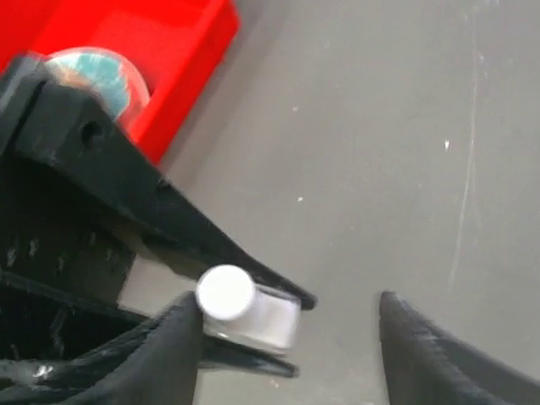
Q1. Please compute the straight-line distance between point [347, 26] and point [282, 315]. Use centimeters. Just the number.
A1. 47.1

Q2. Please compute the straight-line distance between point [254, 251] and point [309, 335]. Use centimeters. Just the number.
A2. 10.4

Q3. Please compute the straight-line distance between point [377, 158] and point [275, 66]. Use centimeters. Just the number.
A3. 16.8

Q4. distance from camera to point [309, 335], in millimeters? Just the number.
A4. 454

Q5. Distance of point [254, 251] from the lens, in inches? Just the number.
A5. 19.5

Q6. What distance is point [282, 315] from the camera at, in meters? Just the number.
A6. 0.162

